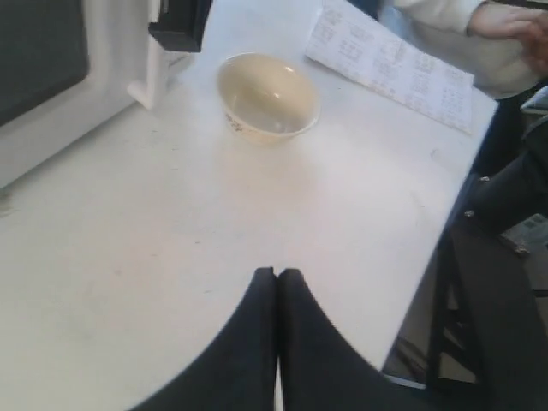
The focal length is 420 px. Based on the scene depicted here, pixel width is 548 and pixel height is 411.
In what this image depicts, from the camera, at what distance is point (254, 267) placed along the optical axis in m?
0.422

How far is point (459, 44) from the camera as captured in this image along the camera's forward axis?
2.357 feet

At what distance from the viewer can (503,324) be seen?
1.566 ft

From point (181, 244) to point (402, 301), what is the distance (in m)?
0.236

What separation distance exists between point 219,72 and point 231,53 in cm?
12.1

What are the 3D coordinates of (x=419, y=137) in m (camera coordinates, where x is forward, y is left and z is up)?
(0.599, -0.209, 0.069)

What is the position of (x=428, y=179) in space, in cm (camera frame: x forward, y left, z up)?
(55.6, -20.5, 0.9)

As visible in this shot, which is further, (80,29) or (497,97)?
(497,97)

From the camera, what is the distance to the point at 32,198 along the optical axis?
1.340 ft

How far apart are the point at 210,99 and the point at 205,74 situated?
44 millimetres

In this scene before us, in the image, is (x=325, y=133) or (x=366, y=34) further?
(x=366, y=34)

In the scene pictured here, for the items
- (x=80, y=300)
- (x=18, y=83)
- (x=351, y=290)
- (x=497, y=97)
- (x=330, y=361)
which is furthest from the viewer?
(x=497, y=97)

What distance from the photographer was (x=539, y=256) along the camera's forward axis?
52.7 cm

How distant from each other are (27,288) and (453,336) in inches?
19.24

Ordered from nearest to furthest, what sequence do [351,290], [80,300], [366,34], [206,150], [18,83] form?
[18,83] < [80,300] < [351,290] < [206,150] < [366,34]

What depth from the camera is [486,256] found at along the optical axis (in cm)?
50.6

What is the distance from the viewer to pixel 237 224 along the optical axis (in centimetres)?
44.3

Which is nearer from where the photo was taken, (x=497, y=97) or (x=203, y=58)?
(x=203, y=58)

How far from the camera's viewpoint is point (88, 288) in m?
0.376

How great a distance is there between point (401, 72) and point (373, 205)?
267 millimetres

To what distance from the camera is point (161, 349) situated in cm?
36.1

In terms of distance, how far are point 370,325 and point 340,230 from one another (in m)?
0.105

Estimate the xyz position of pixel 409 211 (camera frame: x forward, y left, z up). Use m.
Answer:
(0.516, -0.168, -0.031)
